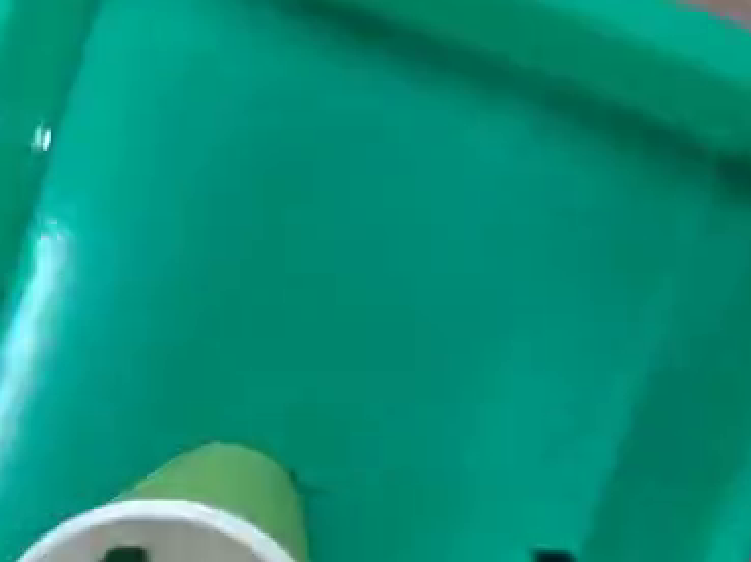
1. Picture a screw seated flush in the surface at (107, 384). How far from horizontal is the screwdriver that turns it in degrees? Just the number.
89
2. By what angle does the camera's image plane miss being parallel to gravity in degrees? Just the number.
87
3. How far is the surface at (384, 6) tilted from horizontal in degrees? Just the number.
67
